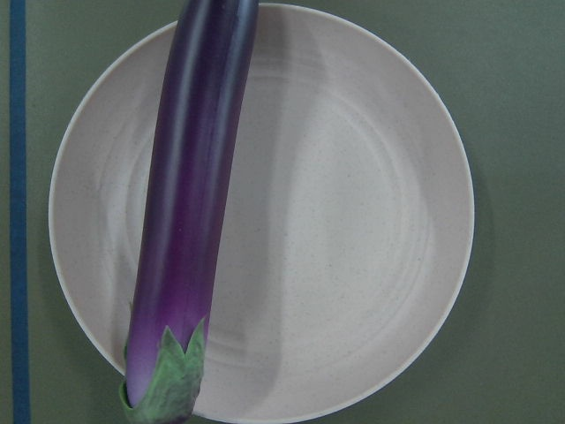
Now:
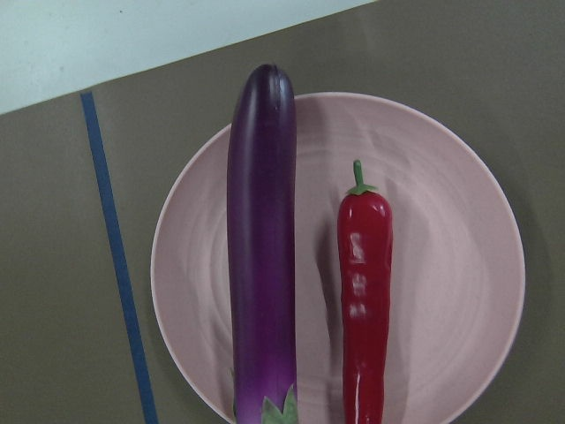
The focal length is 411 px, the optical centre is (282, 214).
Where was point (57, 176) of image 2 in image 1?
out of view
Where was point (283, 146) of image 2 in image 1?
[238, 40]
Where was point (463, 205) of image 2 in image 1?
[420, 158]
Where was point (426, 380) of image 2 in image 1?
[355, 344]
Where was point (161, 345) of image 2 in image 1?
[51, 275]
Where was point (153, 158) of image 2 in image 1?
[82, 56]
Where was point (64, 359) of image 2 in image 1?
out of view
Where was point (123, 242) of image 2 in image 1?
[26, 147]
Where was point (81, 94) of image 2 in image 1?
out of view
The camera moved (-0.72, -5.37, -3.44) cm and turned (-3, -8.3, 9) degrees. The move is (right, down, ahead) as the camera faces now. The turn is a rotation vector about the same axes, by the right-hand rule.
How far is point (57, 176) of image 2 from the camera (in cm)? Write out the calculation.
Same point in image 1: out of view, so can't triangulate
Depth by eye ≈ 31.6 cm
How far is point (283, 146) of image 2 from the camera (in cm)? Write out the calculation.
Same point in image 1: (238, 40)
Lens distortion: small
Without the rotation = (238, 40) rotated by (3, 8.3, -9) degrees = (268, 21)
Disparity in y = 21 - 146 = -125 px
Pixels from centre = 21 - 214 = -193 px
Depth = (focal length × move down - pixels from centre × move ahead) / disparity = (411 × (-5.37) - (-193) × (-3.44)) / (-125) = (-2207.07 - 663.92) / (-125) = -2870.99 / (-125) = 23.0 cm
